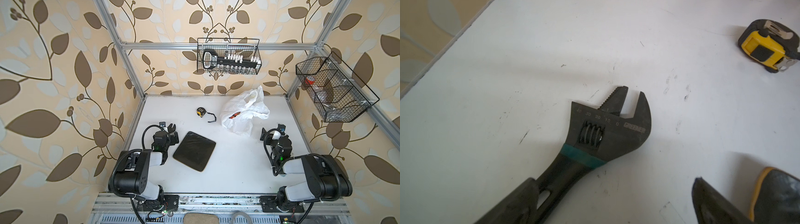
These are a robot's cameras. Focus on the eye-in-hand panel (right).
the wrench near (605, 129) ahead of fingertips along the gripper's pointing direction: 2.3 in
